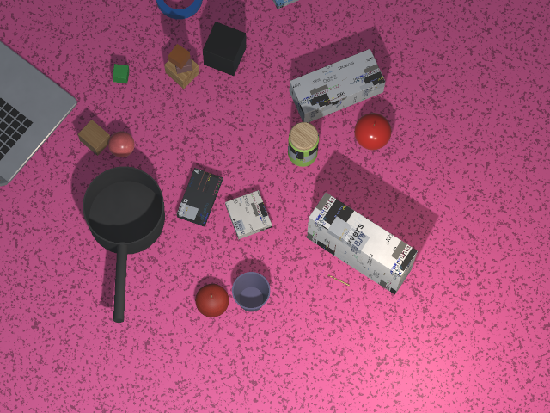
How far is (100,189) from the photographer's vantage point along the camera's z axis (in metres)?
3.892

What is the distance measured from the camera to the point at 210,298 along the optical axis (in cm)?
377.7

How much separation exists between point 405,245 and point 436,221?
0.701 ft

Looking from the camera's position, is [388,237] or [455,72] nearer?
[388,237]

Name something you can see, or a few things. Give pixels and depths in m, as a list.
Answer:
- block [120, 73]: 3.941 m
- ball [121, 144]: 3.876 m

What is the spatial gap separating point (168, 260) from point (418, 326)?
548 mm

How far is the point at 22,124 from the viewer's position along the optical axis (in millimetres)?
3932

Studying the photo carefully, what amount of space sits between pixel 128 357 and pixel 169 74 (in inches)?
24.68

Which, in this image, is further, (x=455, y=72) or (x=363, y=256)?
(x=455, y=72)

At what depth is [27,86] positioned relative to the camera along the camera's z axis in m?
3.955

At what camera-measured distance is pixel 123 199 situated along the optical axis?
3.897 meters

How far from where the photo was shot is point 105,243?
12.509 feet

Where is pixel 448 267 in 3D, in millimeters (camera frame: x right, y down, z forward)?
(368, 129, 3866)

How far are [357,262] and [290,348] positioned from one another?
0.229 meters

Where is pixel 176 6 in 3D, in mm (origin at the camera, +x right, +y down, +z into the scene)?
(-218, -442, 4020)

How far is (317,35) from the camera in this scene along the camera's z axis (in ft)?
13.137

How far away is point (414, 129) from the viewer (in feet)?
12.952
